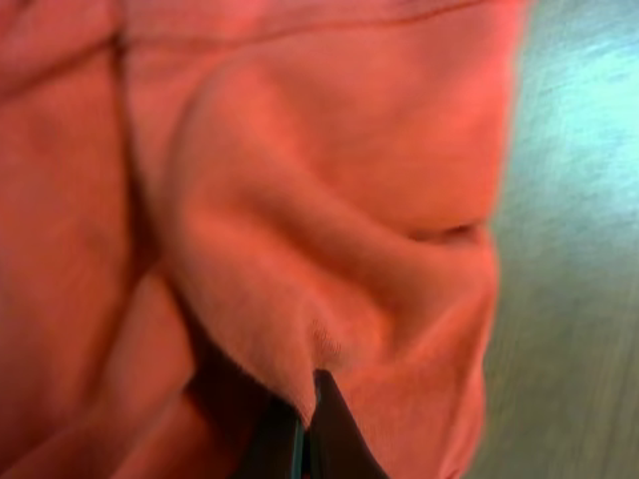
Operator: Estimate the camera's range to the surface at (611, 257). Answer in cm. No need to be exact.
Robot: 12
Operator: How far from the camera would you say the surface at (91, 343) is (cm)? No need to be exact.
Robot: 10
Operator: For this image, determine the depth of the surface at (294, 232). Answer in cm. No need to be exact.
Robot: 10
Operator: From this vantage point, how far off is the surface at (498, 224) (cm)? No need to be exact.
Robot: 12
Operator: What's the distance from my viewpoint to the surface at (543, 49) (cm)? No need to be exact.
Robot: 12
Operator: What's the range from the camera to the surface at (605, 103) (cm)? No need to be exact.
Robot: 12
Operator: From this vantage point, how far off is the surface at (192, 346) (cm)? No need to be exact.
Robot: 10
